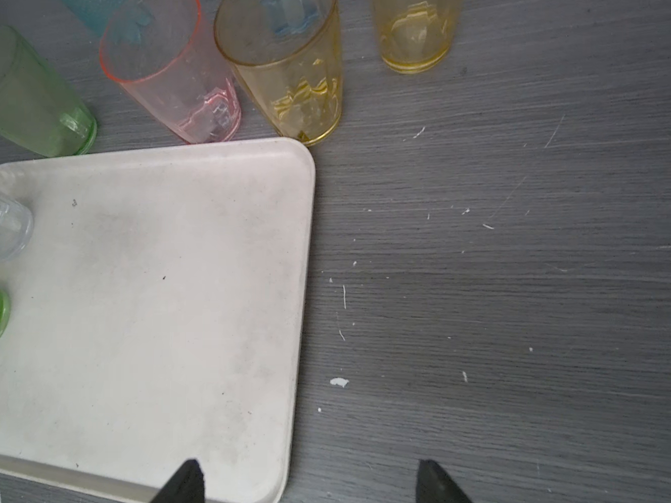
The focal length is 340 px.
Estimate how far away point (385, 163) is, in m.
0.272
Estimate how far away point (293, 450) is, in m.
0.234
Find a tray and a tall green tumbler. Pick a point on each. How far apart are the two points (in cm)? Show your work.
Tray: pixel (137, 371), depth ≈ 27.5 cm
Tall green tumbler: pixel (3, 86), depth ≈ 27.6 cm
Gap in the image plane ≈ 24.2 cm
Depth gap = 27.6 − 27.5 = 0.1 cm
Total distance = √(gap in the image plane² + depth gap²) = √(24.2² + 0.1²) = 24.2 cm
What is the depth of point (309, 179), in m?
0.279
